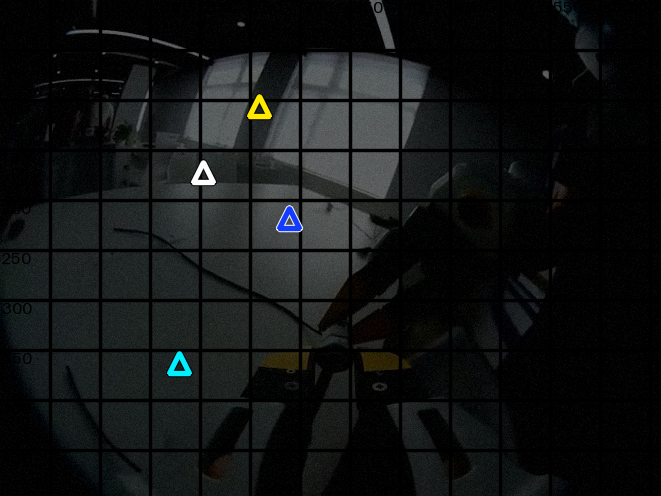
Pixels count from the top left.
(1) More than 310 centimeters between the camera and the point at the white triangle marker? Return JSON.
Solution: {"answer": false}
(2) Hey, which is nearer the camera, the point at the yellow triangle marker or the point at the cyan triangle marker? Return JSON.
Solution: {"answer": "point at the cyan triangle marker"}
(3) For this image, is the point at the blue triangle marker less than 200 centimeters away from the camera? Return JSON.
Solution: {"answer": true}
